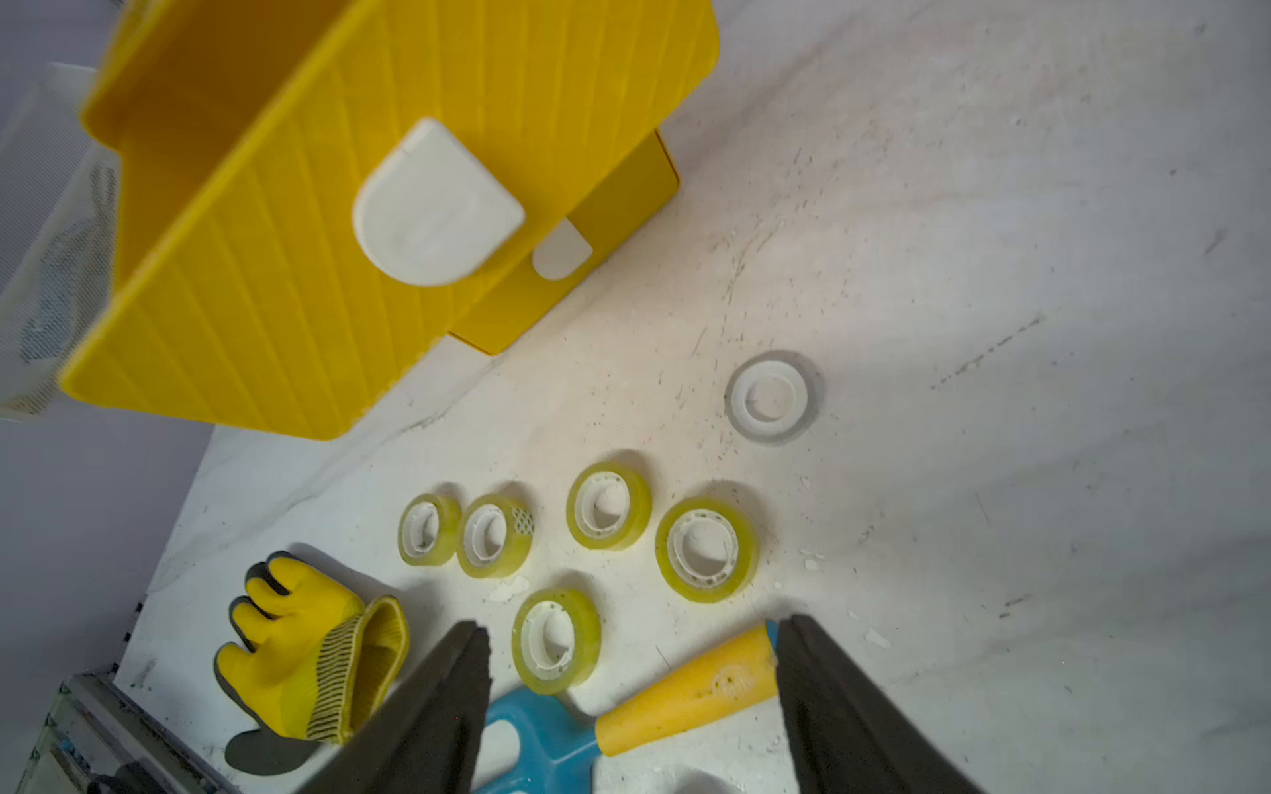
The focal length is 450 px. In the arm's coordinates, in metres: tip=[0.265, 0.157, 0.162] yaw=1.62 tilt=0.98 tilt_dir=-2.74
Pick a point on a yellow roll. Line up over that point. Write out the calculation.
Yellow roll: at (549, 671)
Going straight down, the gripper lands at: (770, 623)
Offset right in the picture ≈ -0.116 m
Offset up in the picture ≈ -0.024 m
Picture right, in the arm's axes = (cos(yaw), sin(yaw)) = (cos(1.62), sin(1.62)) = (-0.049, 0.999)
Picture up, in the arm's axes = (-sin(yaw), cos(yaw)) = (-0.999, -0.049)
Move = offset right × picture right + offset up × picture up = -0.116 × (-0.049, 0.999) + (-0.024) × (-0.999, -0.049) = (0.030, -0.115) m
Goal = tip + move = (0.265, 0.157) + (0.030, -0.115) = (0.295, 0.042) m
Length of the move = √(0.030² + (-0.115)²) = 0.119 m
Already lined up (within 0.02 m)? 0.119 ≥ 0.02, so no
